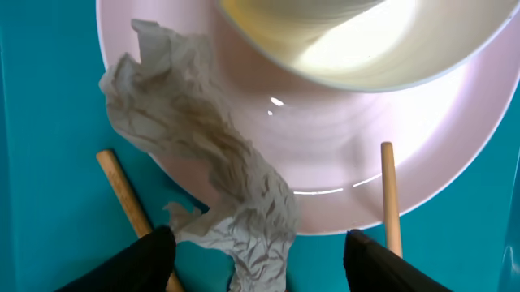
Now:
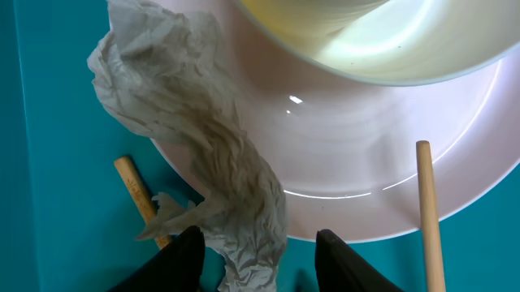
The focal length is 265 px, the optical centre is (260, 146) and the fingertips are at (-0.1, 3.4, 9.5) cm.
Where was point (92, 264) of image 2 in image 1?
[70, 253]
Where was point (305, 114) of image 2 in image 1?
[284, 115]
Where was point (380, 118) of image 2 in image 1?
[352, 120]
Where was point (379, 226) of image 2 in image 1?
[347, 220]
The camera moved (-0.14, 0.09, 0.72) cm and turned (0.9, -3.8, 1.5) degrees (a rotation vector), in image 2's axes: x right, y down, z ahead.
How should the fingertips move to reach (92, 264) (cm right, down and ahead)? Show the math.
Same point in image 1: (70, 253)
Lens distortion: small
Corrected for the turn = (70, 253) rotated by (-0.9, 3.8, -1.5) degrees = (97, 258)
Shift in y = 258 - 264 = -6 px, too small to triangulate
Depth by eye ≈ 13.3 cm
Right of the camera ≈ -8.6 cm
Down from the camera ≈ 6.0 cm
From the fingertips = (right, down, depth) - fingertips = (-8.6, 6.0, 13.3) - (-0.1, 3.4, 9.5) = (-8.5, 2.6, 3.8) cm
Between the fingers? no
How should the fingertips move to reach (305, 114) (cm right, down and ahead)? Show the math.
Same point in image 1: (284, 115)
Lens distortion: small
Corrected for the turn = (284, 115) rotated by (-0.9, 3.8, -1.5) degrees = (301, 118)
Shift in x = 301 - 305 = -4 px, too small to triangulate
Depth by eye ≈ 12.3 cm
Right of the camera = (x - centre x) × depth / focal length = (305 - 260) × 12.3 / 265 = 2.1 cm
Down from the camera = (y - centre y) × depth / focal length = (114 - 146) × 12.3 / 265 = -1.5 cm
From the fingertips = (right, down, depth) - fingertips = (2.1, -1.5, 12.3) - (-0.1, 3.4, 9.5) = (2.2, -4.9, 2.8) cm
Between the fingers? no
